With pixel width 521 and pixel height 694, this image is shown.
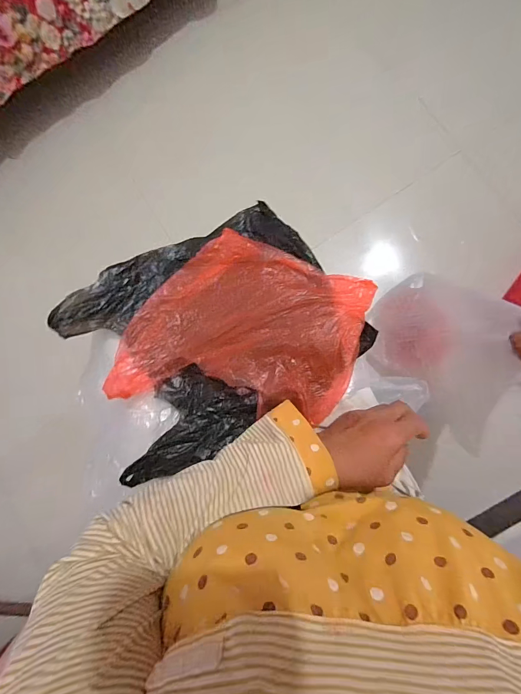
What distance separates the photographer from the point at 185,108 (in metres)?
1.152

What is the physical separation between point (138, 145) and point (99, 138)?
12.6 centimetres

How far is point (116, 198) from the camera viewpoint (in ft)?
4.262

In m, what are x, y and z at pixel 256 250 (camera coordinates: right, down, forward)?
(-0.006, -0.121, 0.415)

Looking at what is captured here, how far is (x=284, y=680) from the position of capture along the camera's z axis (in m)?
0.167

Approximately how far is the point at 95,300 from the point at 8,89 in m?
0.945

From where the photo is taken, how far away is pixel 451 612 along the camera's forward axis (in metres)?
0.207

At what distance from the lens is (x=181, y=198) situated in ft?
4.422

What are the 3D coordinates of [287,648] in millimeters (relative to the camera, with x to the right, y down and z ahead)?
(15, 164, 180)

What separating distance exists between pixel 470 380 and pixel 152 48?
1.287 metres

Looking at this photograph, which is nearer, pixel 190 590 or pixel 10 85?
pixel 190 590

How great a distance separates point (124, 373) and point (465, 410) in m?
0.675

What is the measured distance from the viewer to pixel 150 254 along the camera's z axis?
463 mm

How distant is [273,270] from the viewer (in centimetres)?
41.0

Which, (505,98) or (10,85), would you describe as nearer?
(10,85)

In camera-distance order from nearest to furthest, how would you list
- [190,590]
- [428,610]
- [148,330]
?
[428,610] < [190,590] < [148,330]

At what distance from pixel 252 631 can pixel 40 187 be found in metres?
1.448

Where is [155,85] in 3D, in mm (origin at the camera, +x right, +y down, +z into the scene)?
(-346, -861, 1087)

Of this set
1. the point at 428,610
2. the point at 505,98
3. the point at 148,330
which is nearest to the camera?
the point at 428,610

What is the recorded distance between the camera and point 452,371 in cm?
71.9

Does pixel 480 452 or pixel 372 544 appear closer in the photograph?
pixel 372 544

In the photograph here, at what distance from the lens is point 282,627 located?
0.623 ft

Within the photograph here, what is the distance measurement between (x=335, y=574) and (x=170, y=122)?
4.569 ft
